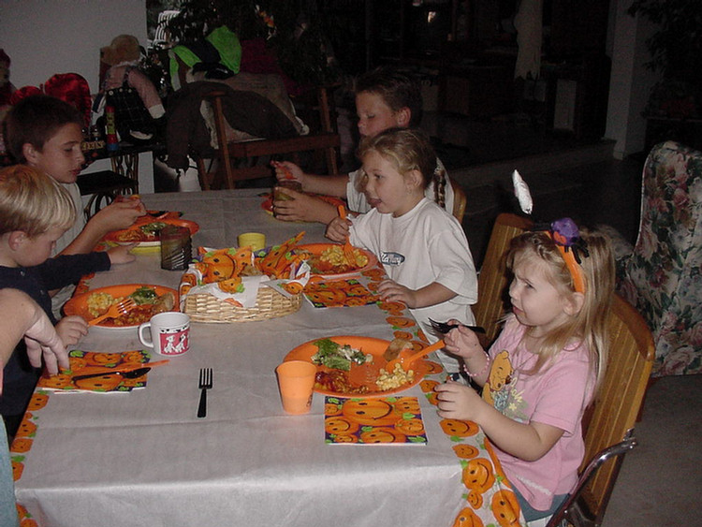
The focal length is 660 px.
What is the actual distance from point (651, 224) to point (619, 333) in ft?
4.90

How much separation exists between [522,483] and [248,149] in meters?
2.62

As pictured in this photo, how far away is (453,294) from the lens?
6.08 ft

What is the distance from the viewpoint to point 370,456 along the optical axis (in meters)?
1.04

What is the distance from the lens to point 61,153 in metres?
2.34

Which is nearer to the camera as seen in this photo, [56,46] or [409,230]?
[409,230]

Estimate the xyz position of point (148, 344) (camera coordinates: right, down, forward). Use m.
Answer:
(-0.43, 0.17, 1.39)

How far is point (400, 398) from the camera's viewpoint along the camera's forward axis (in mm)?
1218

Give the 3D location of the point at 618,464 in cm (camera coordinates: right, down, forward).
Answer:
(52, 40, 129)

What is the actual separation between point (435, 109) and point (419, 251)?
24.6ft

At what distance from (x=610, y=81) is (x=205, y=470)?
712 cm

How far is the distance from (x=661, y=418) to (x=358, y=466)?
211 centimetres

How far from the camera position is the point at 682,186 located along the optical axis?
2482 millimetres

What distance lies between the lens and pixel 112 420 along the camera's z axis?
1129 mm

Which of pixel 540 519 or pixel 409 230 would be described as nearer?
pixel 540 519

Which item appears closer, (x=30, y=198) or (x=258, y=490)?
(x=258, y=490)

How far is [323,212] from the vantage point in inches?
92.4

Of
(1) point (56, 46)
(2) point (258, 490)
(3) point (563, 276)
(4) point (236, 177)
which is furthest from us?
(1) point (56, 46)

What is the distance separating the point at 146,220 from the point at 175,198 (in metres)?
0.41

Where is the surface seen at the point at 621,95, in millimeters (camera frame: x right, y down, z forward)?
(2862, -1770, 6941)

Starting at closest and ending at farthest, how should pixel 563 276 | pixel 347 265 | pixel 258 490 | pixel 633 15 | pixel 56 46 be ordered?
pixel 258 490 → pixel 563 276 → pixel 347 265 → pixel 56 46 → pixel 633 15

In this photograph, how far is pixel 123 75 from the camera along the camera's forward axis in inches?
169

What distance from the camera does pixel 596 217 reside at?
512 cm
